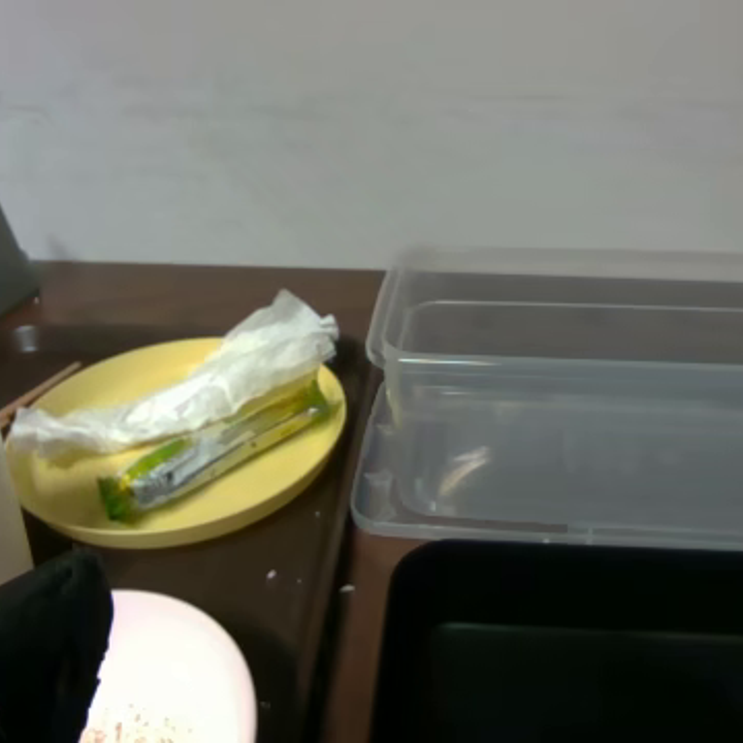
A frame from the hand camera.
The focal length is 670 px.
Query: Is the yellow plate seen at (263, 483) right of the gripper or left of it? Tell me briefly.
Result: Going by the photo, left.
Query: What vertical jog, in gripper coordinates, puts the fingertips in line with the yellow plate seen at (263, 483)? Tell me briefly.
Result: Move 5.3 inches down.
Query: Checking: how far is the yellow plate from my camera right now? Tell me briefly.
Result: That's 14.2 inches.
